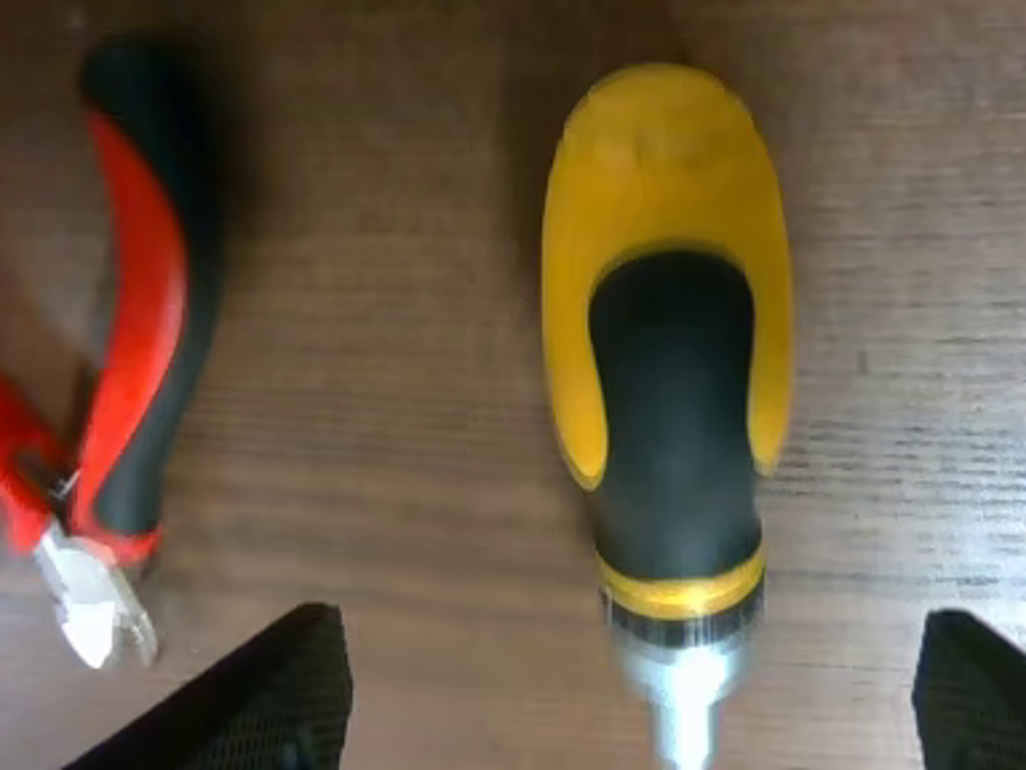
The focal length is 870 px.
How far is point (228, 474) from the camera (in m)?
0.145
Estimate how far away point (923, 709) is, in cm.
9.4
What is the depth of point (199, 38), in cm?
11.7
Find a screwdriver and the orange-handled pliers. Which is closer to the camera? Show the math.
Screwdriver: at (666, 228), depth ≈ 9.2 cm
Orange-handled pliers: at (78, 514), depth ≈ 13.8 cm
Depths: 9.2 < 13.8
Answer: screwdriver
